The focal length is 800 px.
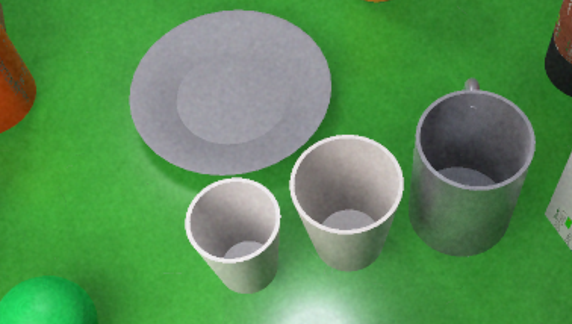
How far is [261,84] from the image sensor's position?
2.400ft

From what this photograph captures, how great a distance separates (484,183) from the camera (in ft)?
2.16

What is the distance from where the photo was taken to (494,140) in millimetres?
616

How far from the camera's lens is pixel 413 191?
23.85 inches

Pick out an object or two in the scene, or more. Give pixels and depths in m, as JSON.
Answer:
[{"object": "mug", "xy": [468, 155], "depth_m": 0.650}, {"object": "cup", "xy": [236, 232], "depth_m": 0.639}]
